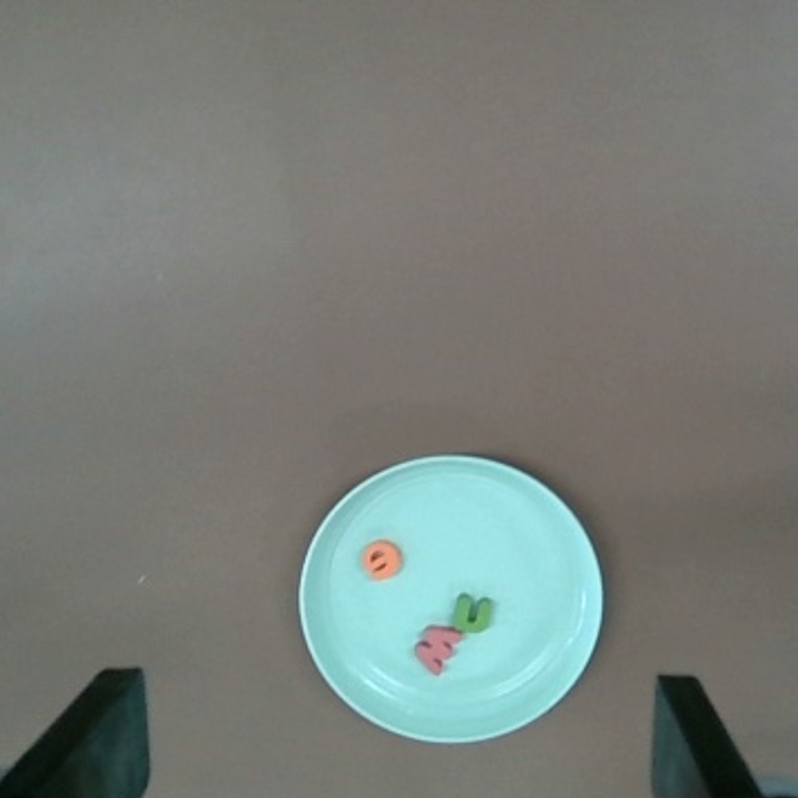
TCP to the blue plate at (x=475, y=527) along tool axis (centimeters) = 40.5
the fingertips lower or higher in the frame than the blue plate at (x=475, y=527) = lower
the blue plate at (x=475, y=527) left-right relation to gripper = right
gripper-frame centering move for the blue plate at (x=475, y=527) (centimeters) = 2.2 right / 8.6 down
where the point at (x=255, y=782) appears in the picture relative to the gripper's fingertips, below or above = below
